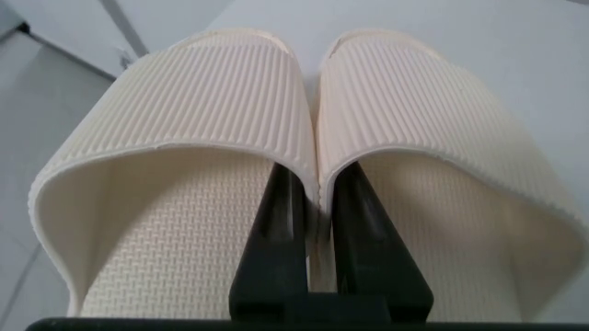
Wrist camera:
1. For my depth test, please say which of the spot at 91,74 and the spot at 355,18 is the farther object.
The spot at 91,74.
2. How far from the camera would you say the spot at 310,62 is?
27.9 centimeters.
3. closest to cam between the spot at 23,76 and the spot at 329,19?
The spot at 329,19.
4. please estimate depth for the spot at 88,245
12.2 centimeters.
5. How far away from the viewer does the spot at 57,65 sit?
155.6 centimeters.
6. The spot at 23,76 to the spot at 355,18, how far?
192.6 centimeters.
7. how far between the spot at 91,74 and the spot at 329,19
161.7 centimeters.
